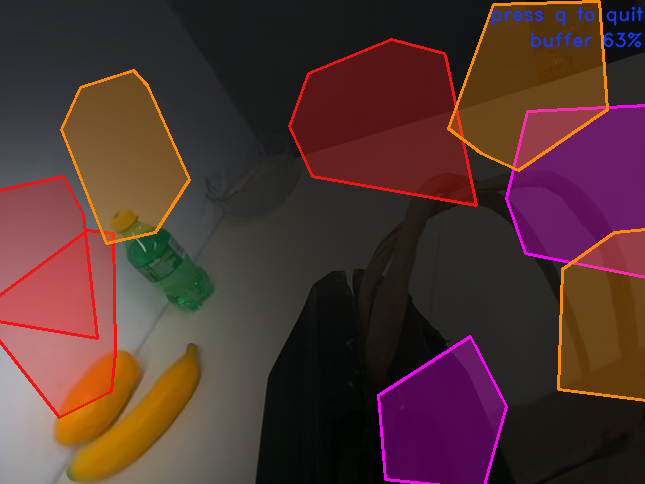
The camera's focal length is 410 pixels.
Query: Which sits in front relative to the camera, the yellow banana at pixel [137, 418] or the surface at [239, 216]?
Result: The yellow banana at pixel [137, 418].
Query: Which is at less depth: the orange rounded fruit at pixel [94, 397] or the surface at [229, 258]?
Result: The orange rounded fruit at pixel [94, 397].
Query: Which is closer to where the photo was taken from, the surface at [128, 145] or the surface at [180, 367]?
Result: The surface at [180, 367].
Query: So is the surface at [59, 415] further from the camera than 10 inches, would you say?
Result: Yep.
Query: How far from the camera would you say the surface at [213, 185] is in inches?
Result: ~28.2 inches.
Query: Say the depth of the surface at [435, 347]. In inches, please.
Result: ~2.6 inches.
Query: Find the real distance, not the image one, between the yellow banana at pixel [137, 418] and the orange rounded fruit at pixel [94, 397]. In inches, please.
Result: ~3.0 inches.
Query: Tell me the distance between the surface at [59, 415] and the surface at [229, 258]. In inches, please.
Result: ~11.1 inches.
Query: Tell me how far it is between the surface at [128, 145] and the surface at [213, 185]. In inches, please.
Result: ~6.2 inches.
